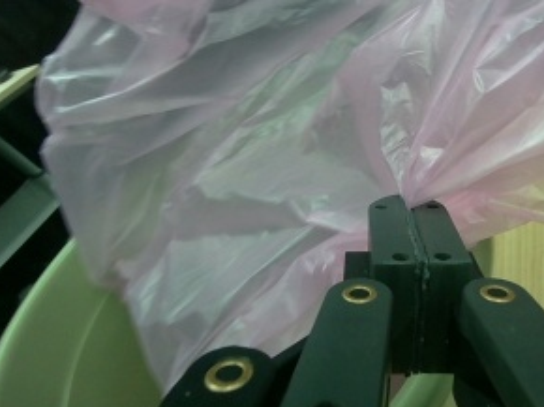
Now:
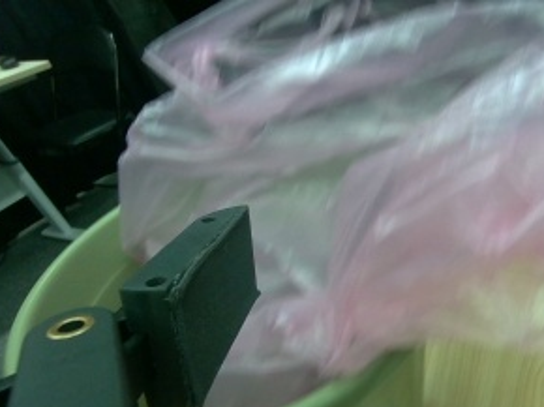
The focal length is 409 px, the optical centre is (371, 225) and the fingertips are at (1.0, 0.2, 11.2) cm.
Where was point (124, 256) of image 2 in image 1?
[96, 288]
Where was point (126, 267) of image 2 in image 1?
[105, 301]
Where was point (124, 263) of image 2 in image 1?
[101, 297]
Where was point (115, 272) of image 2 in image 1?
[94, 312]
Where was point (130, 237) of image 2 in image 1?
[95, 264]
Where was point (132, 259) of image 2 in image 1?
[107, 290]
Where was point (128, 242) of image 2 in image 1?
[95, 272]
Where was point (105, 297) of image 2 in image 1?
[86, 352]
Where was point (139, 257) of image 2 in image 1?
[116, 285]
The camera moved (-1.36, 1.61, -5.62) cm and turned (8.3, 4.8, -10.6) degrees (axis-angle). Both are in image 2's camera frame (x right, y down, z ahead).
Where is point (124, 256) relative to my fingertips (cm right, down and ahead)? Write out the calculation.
Match in image 1: (96, 288)
Lens distortion: small
Without the rotation = (96, 288) rotated by (-8.3, -4.8, 10.6) degrees = (22, 296)
Parallax in x = 22 - 124 = -102 px
Pixels from centre = 22 - 371 = -349 px
Depth = (focal length · move right - pixels from centre · move ahead) / parallax = (409 · (-1.36) - (-349) · (-5.62)) / (-102) = (-556.24 - 1961.38) / (-102) = -2517.62 / (-102) = 24.7 cm
Right of the camera ≈ -15.1 cm
Down from the camera ≈ 1.9 cm
Offset = (right, down, depth) - fingertips = (-15.1, 1.9, 24.7) - (1.0, 0.2, 11.2) = (-16.1, 1.7, 13.5) cm
If I closed now, would that point be between the fingertips? no
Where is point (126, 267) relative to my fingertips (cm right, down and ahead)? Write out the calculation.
Match in image 1: (105, 301)
Lens distortion: small
Without the rotation = (105, 301) rotated by (-8.3, -4.8, 10.6) degrees = (28, 312)
Parallax in x = 28 - 126 = -98 px
Pixels from centre = 28 - 371 = -343 px
Depth = (focal length · move right - pixels from centre · move ahead) / parallax = (409 · (-1.36) - (-343) · (-5.62)) / (-98) = (-556.24 - 1927.66) / (-98) = -2483.9 / (-98) = 25.3 cm
Right of the camera ≈ -15.3 cm
Down from the camera ≈ 2.6 cm
Offset = (right, down, depth) - fingertips = (-15.3, 2.6, 25.3) - (1.0, 0.2, 11.2) = (-16.3, 2.4, 14.1) cm
If I closed now, would that point be between the fingertips? no
